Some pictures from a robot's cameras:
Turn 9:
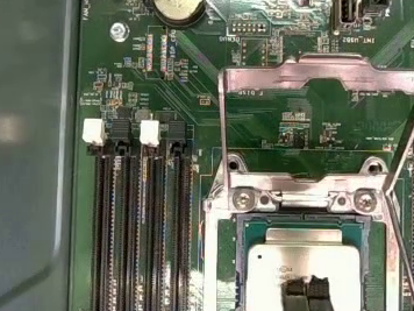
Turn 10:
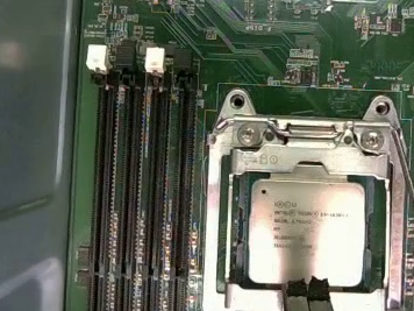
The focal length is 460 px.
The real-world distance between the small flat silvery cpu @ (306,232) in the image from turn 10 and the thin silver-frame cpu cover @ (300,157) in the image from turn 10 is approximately 2.7 cm.
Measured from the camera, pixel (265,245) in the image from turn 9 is 17.3 cm away.
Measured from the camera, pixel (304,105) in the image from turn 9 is 17.8 cm away.
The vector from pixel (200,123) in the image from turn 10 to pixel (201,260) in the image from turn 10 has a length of 5.2 cm.
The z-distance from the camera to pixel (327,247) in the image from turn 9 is 17.0 cm.
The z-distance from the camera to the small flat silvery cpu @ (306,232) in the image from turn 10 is 16.9 cm.
